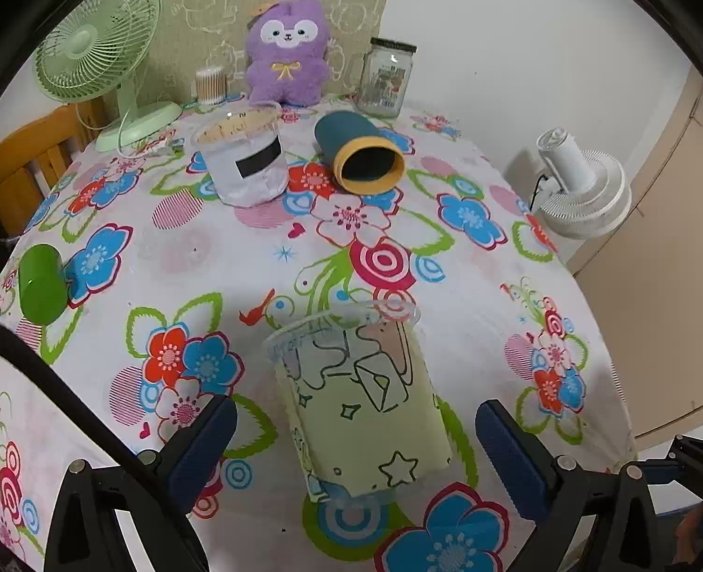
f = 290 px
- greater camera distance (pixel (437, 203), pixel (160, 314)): Pixel (437, 203).
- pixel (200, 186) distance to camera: 25.0 centimetres.
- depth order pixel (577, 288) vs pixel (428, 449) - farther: Pixel (577, 288).
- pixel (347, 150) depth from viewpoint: 22.9 centimetres.
